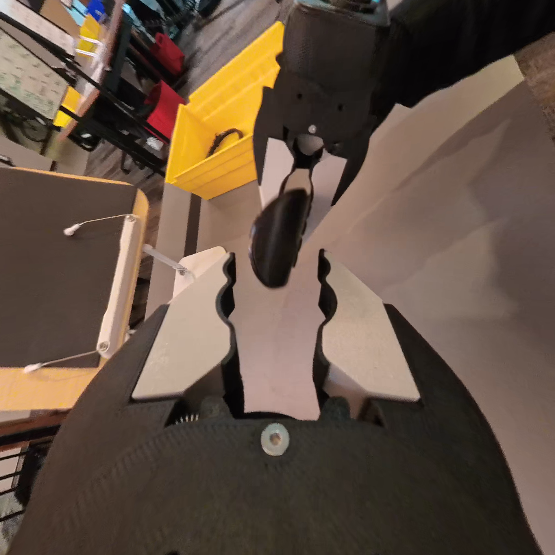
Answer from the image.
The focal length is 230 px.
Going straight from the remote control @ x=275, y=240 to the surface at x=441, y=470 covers 8.0 cm.
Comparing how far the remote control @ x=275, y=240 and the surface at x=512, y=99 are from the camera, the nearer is the remote control @ x=275, y=240.
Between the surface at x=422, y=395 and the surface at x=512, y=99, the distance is 39.4 cm.
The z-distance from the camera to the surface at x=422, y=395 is 6.1 cm.
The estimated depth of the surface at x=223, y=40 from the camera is 231.9 cm.
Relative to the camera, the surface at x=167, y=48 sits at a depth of 259.3 cm.
